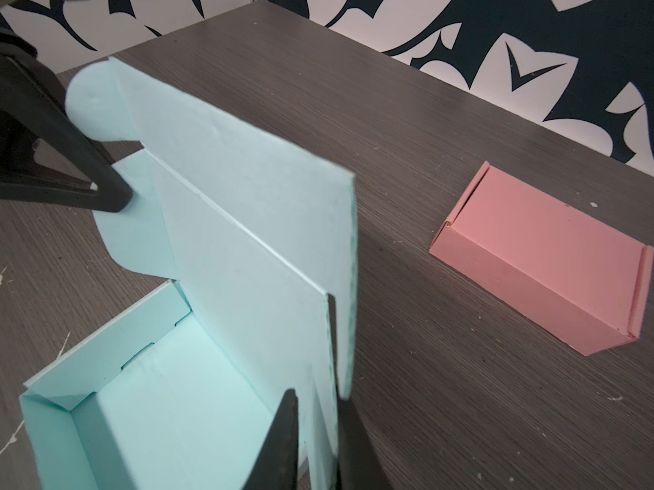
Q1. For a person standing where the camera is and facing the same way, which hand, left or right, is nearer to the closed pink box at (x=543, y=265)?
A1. right

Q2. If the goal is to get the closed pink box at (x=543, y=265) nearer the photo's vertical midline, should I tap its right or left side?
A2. right

